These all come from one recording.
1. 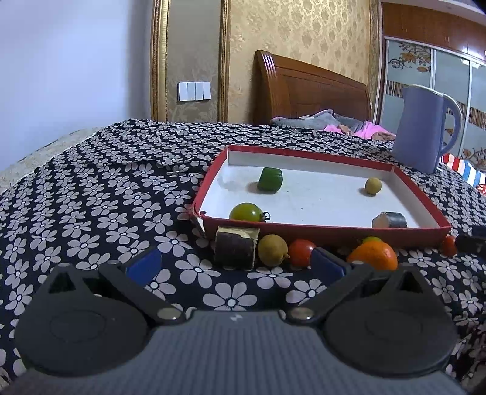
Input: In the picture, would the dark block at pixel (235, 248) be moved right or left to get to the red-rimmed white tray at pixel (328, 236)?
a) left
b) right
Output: b
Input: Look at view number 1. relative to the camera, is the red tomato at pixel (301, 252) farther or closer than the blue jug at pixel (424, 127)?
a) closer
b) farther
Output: a
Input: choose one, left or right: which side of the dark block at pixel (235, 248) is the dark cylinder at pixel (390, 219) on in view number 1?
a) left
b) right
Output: b
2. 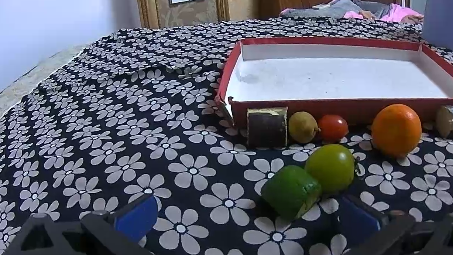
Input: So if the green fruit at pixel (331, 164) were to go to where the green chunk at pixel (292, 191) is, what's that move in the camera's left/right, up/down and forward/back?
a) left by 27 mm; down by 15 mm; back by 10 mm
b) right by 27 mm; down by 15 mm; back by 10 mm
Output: a
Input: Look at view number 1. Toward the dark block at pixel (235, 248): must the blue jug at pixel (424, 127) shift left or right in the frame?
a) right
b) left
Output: b
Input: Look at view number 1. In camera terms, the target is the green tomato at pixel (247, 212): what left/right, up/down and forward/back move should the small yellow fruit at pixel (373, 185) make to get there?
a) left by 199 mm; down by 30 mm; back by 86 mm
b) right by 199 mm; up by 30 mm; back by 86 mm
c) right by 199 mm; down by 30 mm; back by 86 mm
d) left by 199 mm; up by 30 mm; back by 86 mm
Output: a
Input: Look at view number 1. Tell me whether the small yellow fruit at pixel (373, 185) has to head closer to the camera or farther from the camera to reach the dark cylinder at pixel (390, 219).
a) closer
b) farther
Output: a
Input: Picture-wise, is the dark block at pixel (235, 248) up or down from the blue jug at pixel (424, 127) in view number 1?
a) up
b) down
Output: b
